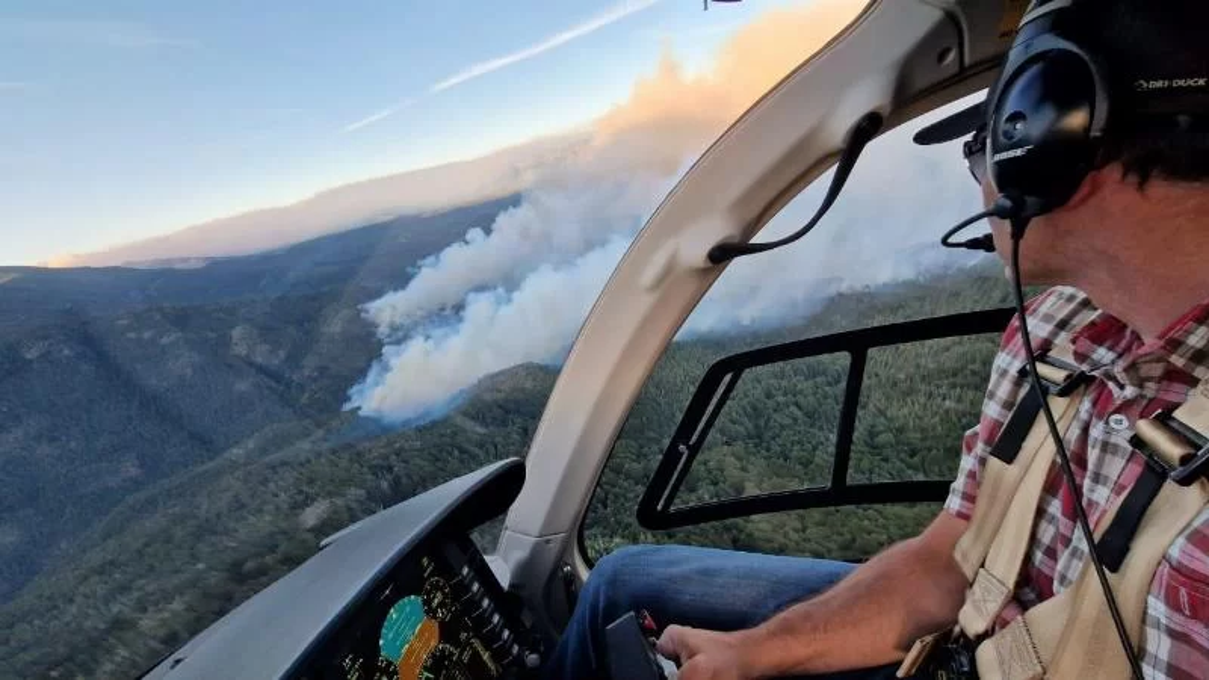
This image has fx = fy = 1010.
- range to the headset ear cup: 61.7 cm
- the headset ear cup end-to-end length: 9.5 cm
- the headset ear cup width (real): 6.7 cm
